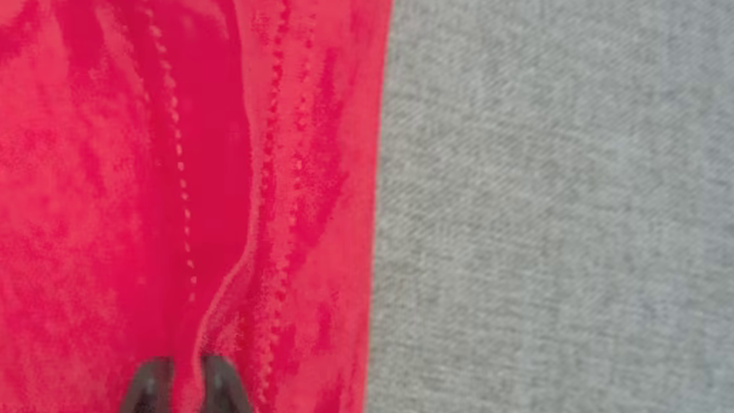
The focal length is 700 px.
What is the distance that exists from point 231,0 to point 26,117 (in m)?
0.037

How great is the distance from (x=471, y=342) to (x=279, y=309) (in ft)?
0.109

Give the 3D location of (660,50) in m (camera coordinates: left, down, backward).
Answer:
(-0.051, -0.027, -0.154)

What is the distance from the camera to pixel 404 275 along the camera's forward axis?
0.119 m

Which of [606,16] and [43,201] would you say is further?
[606,16]

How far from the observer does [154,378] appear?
0.090 m

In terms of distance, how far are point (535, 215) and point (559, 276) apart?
11 mm

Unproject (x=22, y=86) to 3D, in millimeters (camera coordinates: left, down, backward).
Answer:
(50, -19, -99)

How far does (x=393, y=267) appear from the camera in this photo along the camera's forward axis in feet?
0.388

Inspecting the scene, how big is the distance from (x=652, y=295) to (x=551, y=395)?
0.088 ft

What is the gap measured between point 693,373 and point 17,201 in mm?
116

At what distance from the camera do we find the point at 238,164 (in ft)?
0.350

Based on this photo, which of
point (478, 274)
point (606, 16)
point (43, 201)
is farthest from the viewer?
point (606, 16)

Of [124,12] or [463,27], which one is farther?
[463,27]

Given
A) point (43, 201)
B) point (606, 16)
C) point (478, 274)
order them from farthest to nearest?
point (606, 16), point (478, 274), point (43, 201)

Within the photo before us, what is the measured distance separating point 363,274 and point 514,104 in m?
0.043

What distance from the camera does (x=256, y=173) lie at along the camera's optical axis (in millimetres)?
109

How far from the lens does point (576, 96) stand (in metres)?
0.143

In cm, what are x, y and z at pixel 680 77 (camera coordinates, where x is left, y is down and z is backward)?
(-5.5, -2.2, -15.4)

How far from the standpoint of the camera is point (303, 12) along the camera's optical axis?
12.1 centimetres

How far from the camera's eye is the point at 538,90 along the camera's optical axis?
5.50 inches

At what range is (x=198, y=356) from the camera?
9.6cm

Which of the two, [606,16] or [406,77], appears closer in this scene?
[406,77]
